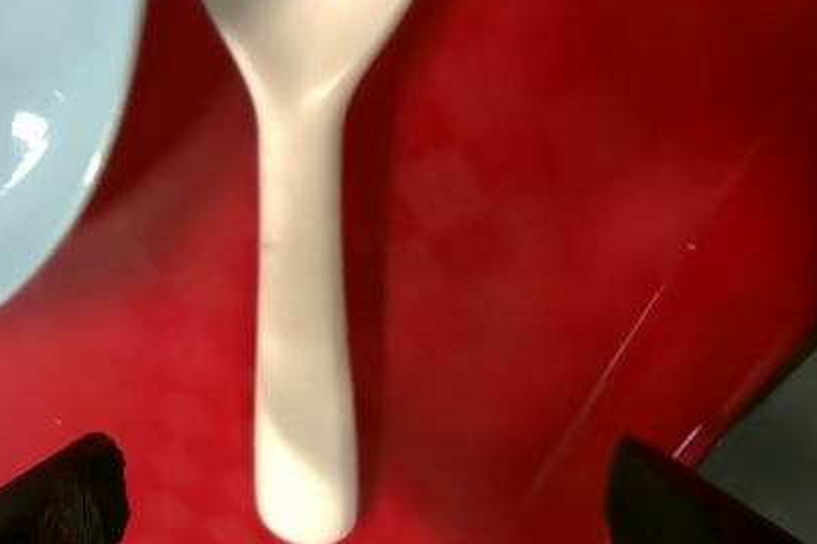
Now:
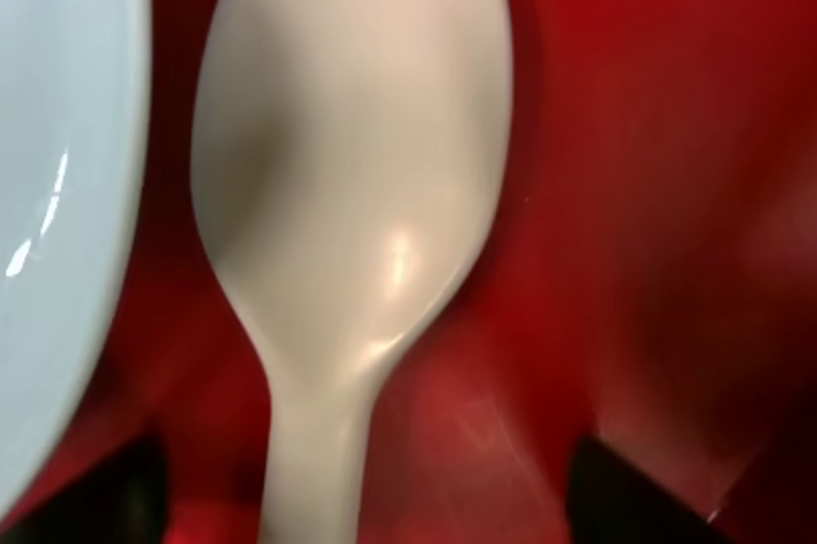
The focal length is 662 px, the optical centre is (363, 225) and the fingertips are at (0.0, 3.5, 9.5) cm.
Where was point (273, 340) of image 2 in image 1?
[261, 71]
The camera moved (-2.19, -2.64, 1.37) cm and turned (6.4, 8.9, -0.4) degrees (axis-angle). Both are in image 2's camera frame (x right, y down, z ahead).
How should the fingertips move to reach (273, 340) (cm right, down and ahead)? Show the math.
In image 1: (261, 71)
Lens distortion: small
Corrected for the turn = (261, 71) rotated by (-6.4, -8.9, 0.4) degrees = (156, 142)
Shift in y = 142 - 340 = -198 px
Pixels from centre = 142 - 225 = -83 px
Depth = (focal length * move down - pixels from centre * move ahead) / shift = (662 * (-2.64) - (-83) * 1.37) / (-198) = (-1747.68 - (-113.71)) / (-198) = -1633.97 / (-198) = 8.3 cm
Right of the camera = (x - centre x) * depth / focal length = (273 - 363) * 8.3 / 662 = -1.1 cm
Down from the camera = (y - centre y) * depth / focal length = (340 - 225) * 8.3 / 662 = 1.4 cm
From the fingertips = (right, down, depth) - fingertips = (-1.1, 1.4, 8.3) - (0.0, 3.5, 9.5) = (-1.1, -2.1, -1.2) cm
Between the fingers? no
